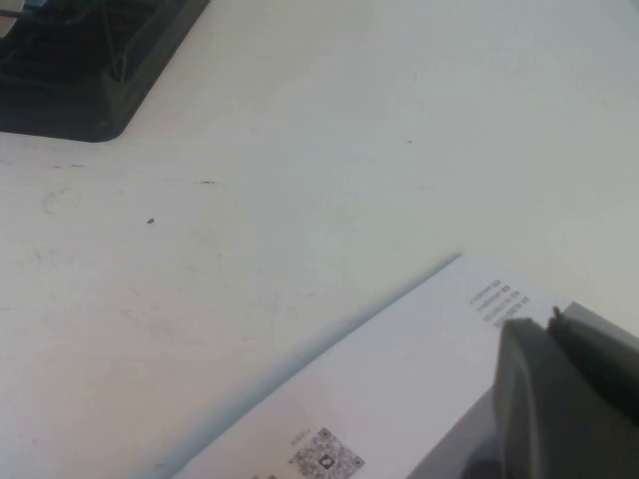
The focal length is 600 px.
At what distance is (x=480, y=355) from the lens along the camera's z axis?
25.7cm

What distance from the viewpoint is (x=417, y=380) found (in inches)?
9.61

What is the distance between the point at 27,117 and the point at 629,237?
0.361 metres

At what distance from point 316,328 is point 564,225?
0.524ft

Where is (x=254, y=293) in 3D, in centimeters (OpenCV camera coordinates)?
(-2.8, 2.3, 28.9)

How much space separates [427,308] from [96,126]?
0.778 ft

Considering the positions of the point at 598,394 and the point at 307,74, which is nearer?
the point at 598,394

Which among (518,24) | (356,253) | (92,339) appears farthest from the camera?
(518,24)

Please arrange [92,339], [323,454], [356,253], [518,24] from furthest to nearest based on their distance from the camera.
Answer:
[518,24]
[356,253]
[92,339]
[323,454]

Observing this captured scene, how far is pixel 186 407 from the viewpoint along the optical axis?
0.791 ft

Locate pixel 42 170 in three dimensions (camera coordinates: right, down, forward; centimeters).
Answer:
(-15.8, -4.5, 35.8)

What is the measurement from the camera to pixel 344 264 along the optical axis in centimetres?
30.6

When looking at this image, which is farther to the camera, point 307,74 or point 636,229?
point 307,74

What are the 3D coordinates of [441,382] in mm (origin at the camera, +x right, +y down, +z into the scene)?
(53, 55, 244)

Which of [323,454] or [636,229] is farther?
[636,229]

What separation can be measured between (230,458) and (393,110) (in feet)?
0.941

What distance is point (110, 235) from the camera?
0.317 meters

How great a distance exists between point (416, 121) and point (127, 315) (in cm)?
24.2

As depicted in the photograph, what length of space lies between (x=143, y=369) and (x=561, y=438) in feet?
0.681

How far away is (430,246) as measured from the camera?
0.319 metres

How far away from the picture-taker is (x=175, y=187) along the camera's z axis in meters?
0.351

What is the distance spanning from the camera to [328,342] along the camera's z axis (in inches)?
10.55

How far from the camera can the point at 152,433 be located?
232 millimetres
